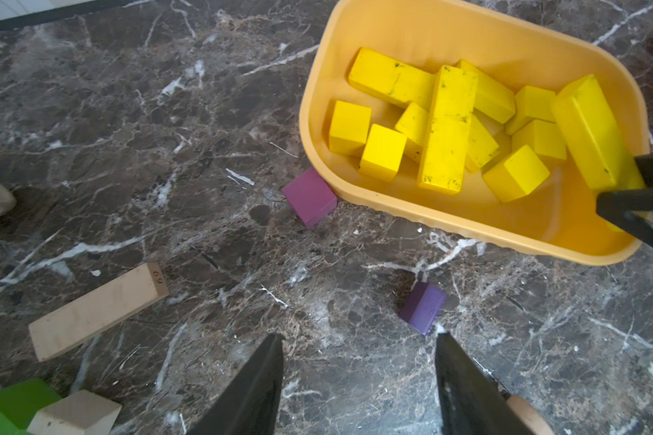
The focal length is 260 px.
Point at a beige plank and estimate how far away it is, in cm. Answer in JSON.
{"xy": [116, 300], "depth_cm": 17.8}
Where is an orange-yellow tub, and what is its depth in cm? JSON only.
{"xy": [428, 29], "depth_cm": 22.2}
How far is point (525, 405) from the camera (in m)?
0.18
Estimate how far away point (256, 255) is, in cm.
20.8
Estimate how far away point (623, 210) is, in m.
0.15
